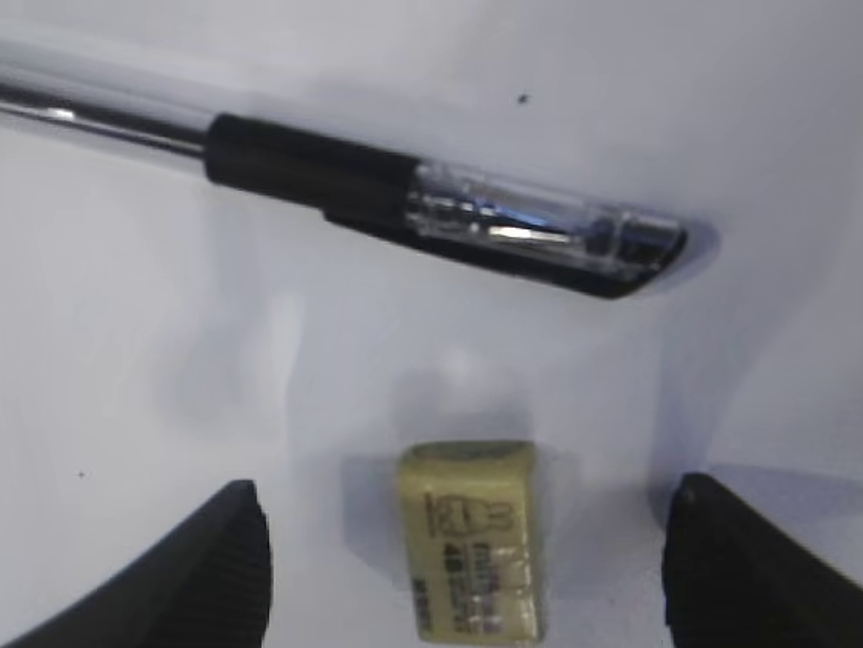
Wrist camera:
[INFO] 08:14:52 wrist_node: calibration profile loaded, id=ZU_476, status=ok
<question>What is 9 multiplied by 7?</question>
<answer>It is 63</answer>
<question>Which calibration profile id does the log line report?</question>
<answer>The log line reports the id ZU_476.</answer>
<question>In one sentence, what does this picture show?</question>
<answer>A pen with a black and clear end and a small yellowish block with dark printing lie on a white surface, with two dark gripper fingers at the bottom edges.</answer>
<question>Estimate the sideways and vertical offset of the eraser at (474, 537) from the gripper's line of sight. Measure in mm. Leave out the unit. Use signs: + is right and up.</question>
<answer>2, -5</answer>
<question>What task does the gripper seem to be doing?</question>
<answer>It seems to be lining up to pick up the small yellowish eraser between its fingers.</answer>
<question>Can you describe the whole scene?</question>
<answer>The camera looks down at a pale, glossy-looking surface with a few dark specks on it. A pen with a transparent barrel and a black clip stretches in from the left near the top, and a yellowish eraser printed with a cartoon face sits lower down. Dark gripper fingers reach in from both lower corners.</answer>
